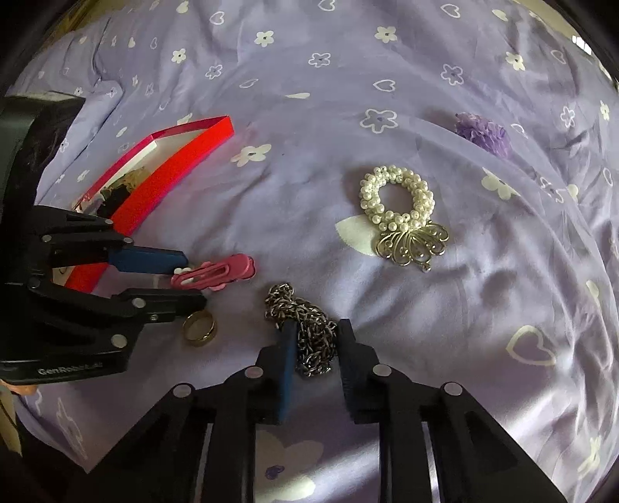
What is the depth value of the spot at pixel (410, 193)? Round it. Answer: 7 inches.
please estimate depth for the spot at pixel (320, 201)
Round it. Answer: 7 inches.
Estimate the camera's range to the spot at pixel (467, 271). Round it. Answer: 5 inches.
